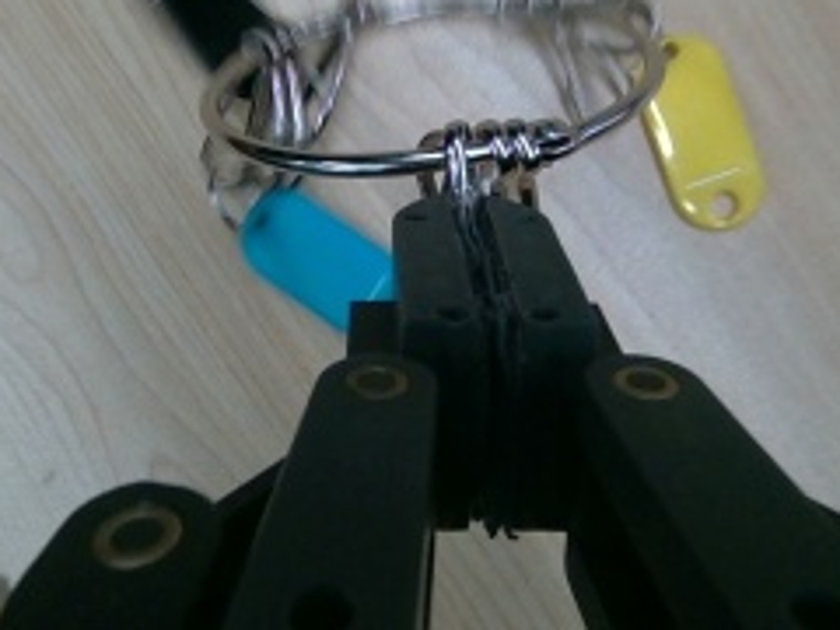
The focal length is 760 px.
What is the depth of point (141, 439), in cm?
18.2
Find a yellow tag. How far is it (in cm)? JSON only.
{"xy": [694, 124], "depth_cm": 18.2}
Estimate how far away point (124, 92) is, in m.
0.185
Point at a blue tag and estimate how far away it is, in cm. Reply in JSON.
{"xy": [309, 253], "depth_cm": 18.0}
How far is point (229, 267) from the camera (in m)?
0.183
